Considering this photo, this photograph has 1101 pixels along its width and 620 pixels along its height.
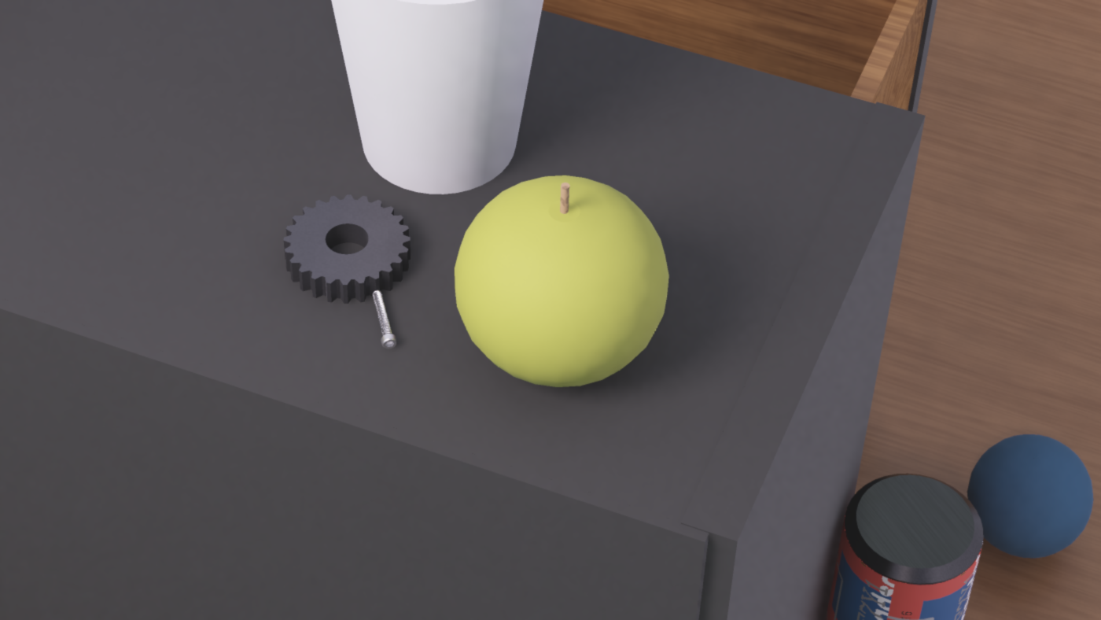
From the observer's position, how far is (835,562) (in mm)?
972

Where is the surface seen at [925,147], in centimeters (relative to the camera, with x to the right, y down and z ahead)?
(19.5, -8.5, 126.1)

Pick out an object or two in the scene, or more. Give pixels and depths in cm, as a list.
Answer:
- bolt (384, 321): 74.1 cm
- gear (352, 268): 74.9 cm

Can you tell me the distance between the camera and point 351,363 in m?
0.73

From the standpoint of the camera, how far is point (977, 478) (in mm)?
1061

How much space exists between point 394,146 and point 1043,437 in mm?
411

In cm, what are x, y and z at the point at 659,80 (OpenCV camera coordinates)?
(3.7, -7.8, 82.5)

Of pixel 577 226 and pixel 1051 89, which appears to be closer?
pixel 577 226

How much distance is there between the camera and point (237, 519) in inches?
30.57

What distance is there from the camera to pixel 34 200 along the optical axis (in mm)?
778

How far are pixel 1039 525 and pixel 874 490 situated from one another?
143 millimetres

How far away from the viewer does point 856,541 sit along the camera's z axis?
91.8cm

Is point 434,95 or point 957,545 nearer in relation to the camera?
point 434,95

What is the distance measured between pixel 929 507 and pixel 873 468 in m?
0.19

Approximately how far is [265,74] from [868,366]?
9.48 inches

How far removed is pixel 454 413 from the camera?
721mm

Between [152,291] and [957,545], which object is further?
[957,545]

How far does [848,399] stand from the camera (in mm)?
849
